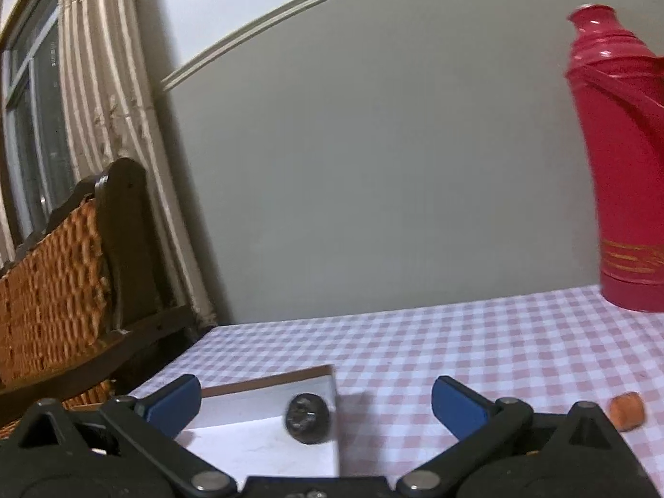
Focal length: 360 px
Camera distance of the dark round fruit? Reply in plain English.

I'd estimate 273 mm.

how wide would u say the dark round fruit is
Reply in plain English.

That'd be about 40 mm.

